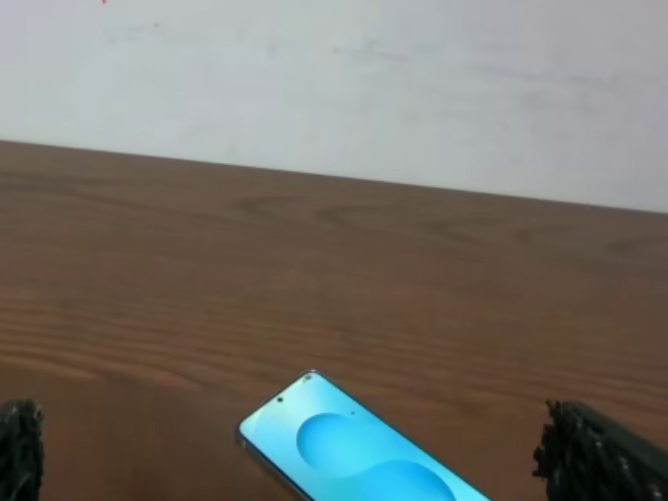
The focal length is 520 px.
**By how much, and which way, is the phone off to the side of the gripper, in cm?**
right: 4.8 cm

**How far ahead of the fingertips, along the gripper's axis, is the phone, in cm?**
11.3 cm

**Which vertical way does the arm shift, in its camera's picture, to aim straight at the phone?**
down

